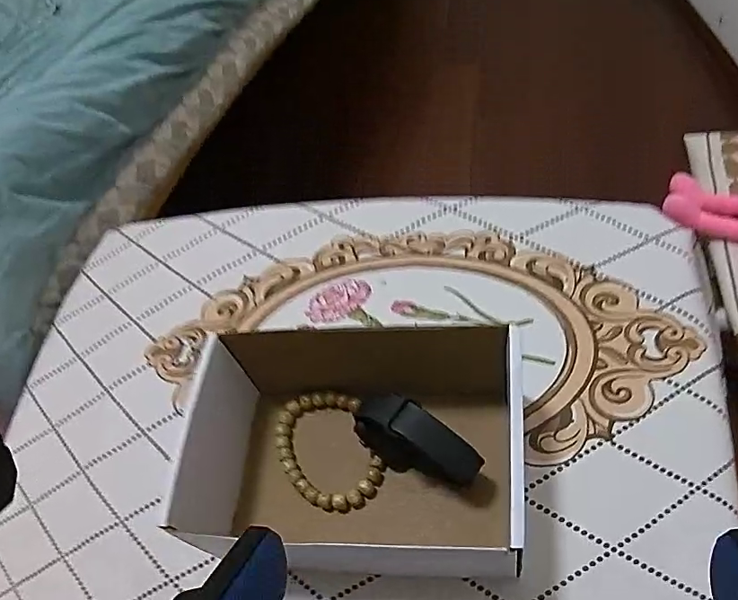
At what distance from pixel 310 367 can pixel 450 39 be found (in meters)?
1.64

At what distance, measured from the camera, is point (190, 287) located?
18.42 inches

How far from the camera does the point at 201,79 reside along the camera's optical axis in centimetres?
77.7

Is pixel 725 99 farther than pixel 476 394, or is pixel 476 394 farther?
pixel 725 99

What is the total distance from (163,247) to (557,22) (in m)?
1.69

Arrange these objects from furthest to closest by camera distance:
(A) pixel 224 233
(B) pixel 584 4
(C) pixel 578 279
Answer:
(B) pixel 584 4
(A) pixel 224 233
(C) pixel 578 279

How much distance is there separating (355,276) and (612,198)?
845mm

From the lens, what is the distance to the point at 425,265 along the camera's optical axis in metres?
0.42

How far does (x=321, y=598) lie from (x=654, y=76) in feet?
5.26

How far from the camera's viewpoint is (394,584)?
0.28m

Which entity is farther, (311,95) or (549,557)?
(311,95)

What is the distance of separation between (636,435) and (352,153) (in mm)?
1142

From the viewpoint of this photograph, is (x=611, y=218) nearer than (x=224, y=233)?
Yes

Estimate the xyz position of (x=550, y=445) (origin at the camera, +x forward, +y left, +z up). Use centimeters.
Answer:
(30.7, -10.7, -8.5)

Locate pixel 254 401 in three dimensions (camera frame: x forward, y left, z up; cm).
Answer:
(36.6, 7.9, -6.5)

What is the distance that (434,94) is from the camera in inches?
56.99

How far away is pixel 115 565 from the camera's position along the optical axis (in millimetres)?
321

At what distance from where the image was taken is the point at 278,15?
3.239ft

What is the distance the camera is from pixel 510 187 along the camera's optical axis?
1.14m

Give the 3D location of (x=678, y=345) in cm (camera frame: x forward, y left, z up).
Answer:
(32.7, -20.4, -2.6)

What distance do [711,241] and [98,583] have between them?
0.82 m

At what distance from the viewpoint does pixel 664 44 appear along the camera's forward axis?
4.948ft

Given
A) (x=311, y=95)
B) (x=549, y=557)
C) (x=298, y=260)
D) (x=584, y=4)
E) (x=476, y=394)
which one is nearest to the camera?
(x=549, y=557)
